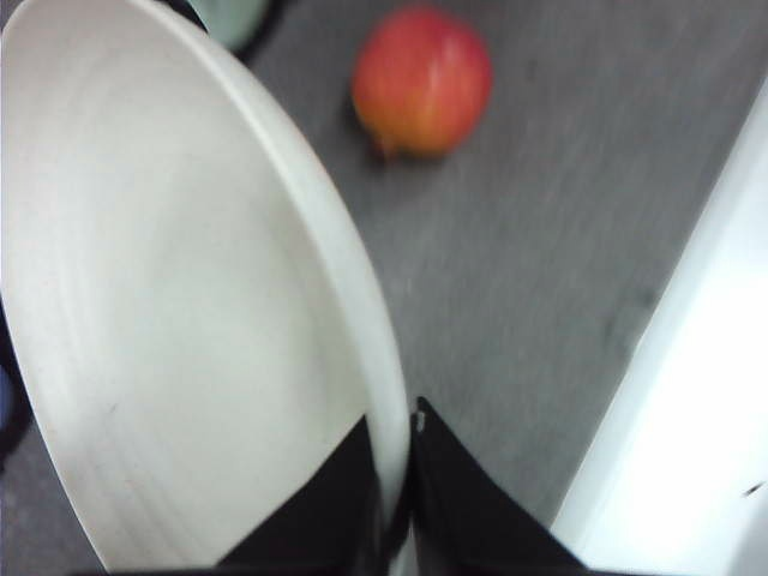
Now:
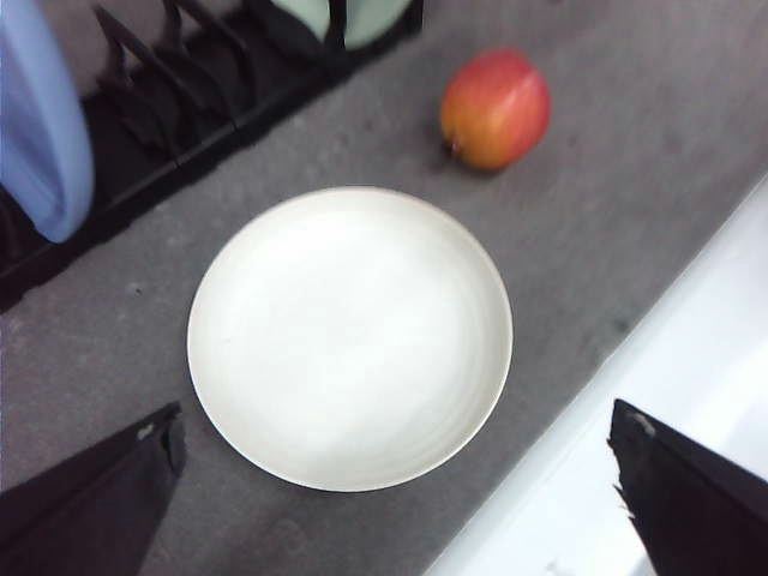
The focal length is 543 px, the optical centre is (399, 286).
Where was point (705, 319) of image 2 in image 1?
[744, 258]
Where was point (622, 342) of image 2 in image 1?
[652, 316]
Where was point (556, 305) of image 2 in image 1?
[562, 297]
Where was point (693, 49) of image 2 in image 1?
out of view
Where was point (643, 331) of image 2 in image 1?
[673, 297]
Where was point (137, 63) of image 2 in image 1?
hidden
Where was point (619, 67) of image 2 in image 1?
out of view
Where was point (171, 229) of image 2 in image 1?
hidden
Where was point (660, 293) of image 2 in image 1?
[683, 241]
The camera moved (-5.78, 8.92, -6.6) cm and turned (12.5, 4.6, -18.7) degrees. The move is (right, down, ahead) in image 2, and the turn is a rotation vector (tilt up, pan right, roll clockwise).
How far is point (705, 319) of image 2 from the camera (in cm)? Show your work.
Same point in image 1: (744, 258)
Lens distortion: small
With the camera's turn undone = (744, 258) rotated by (-12.5, -4.6, 18.7) degrees = (669, 479)
Shift in y = 479 - 319 = 160 px
Pixels from centre = 479 - 286 = 193 px
Depth = (focal length * move down - pixels from centre * move ahead) / shift = (543 * 8.92 - 193 * (-6.6)) / 160 = (4843.56 - (-1273.8)) / 160 = 6117.36 / 160 = 38.2 cm
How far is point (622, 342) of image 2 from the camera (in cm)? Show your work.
Same point in image 1: (652, 316)
Lens distortion: small
With the camera's turn undone = (652, 316) rotated by (-12.5, -4.6, 18.7) degrees = (570, 509)
Shift in y = 509 - 342 = 167 px
Pixels from centre = 509 - 286 = 223 px
Depth = (focal length * move down - pixels from centre * move ahead) / shift = (543 * 8.92 - 223 * (-6.6)) / 167 = (4843.56 - (-1471.8)) / 167 = 6315.36 / 167 = 37.8 cm
